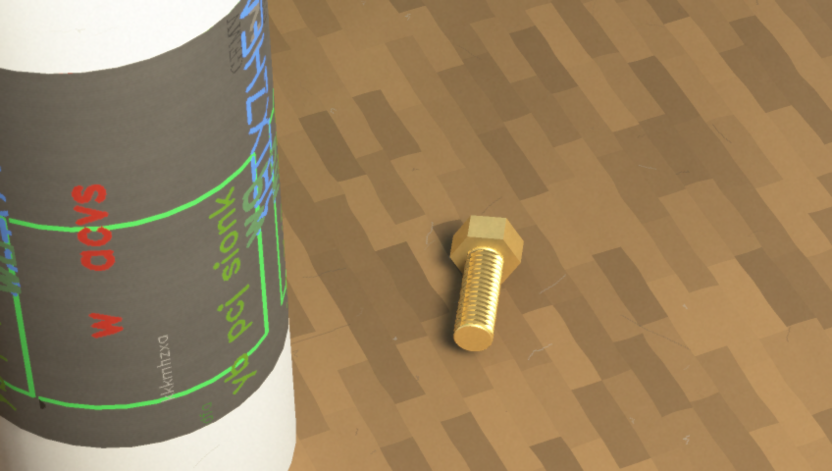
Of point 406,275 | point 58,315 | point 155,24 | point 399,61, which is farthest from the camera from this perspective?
point 399,61

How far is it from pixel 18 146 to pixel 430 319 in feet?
0.558

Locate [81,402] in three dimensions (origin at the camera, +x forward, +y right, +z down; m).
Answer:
(0.596, -0.073, 0.036)

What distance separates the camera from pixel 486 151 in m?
0.732

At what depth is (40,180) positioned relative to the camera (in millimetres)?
550

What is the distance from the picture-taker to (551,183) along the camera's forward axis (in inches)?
28.45

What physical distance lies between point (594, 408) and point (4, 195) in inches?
6.89

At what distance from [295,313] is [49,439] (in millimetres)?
100

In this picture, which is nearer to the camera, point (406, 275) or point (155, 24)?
point (155, 24)

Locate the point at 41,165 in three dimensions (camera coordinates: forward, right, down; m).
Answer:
(0.547, -0.075, -0.014)

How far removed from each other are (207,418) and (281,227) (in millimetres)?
46

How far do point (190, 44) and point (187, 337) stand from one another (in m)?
0.079

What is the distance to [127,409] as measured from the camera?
1.960 feet

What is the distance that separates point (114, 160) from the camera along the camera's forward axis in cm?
54.6

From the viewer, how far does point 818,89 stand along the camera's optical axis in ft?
2.452

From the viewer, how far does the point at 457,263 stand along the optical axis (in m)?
0.694

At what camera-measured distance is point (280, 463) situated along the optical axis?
64.5 cm

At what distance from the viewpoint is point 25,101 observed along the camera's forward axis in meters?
0.535

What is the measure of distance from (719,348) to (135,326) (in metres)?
0.167

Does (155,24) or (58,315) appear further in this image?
(58,315)

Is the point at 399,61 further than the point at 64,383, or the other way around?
the point at 399,61

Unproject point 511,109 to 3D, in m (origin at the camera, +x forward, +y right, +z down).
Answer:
(0.743, 0.026, -0.034)

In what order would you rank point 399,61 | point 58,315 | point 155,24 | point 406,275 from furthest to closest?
1. point 399,61
2. point 406,275
3. point 58,315
4. point 155,24
